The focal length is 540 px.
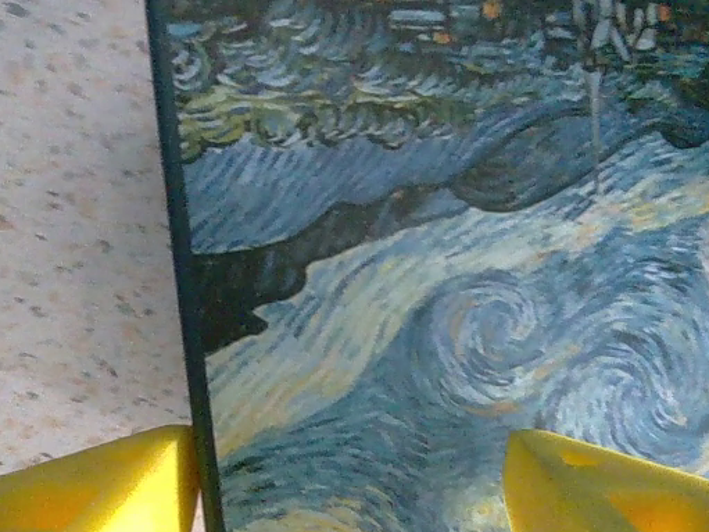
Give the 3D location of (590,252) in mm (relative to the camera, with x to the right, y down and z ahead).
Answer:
(44, -3, 101)

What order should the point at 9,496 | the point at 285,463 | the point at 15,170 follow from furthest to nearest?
the point at 15,170
the point at 285,463
the point at 9,496

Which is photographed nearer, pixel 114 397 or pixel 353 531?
pixel 353 531

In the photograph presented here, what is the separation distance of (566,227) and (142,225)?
0.350ft

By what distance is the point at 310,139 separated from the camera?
8.3 cm

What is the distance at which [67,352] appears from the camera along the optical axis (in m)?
0.144

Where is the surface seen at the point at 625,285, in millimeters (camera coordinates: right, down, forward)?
(52, 4, 104)

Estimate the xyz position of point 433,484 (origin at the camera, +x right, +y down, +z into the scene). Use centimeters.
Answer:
(1.4, 3.8, 9.6)

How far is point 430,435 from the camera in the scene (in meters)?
0.095

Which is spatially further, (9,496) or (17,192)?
(17,192)

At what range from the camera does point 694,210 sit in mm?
107

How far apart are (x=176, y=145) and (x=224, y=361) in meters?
0.033

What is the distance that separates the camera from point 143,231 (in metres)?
0.145

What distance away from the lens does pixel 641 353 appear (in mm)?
108

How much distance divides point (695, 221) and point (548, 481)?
0.220 feet

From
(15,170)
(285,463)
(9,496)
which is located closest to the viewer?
(9,496)

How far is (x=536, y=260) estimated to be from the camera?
9.8 centimetres

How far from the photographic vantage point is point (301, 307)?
8.5 centimetres

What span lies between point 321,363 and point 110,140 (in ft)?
0.301

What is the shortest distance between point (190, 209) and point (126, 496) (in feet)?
0.128

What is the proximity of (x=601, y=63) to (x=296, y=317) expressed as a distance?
70 mm

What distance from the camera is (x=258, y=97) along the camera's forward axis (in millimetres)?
80

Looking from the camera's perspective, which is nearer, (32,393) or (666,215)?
(666,215)
